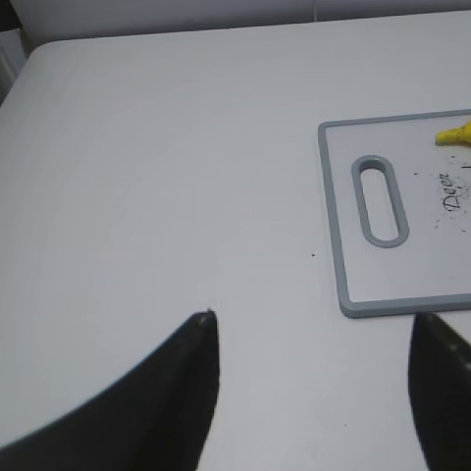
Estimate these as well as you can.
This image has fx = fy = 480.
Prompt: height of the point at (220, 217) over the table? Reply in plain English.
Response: It's 0.0 inches up.

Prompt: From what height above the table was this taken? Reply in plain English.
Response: The camera is at 13.4 inches.

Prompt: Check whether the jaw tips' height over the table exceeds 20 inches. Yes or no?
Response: no

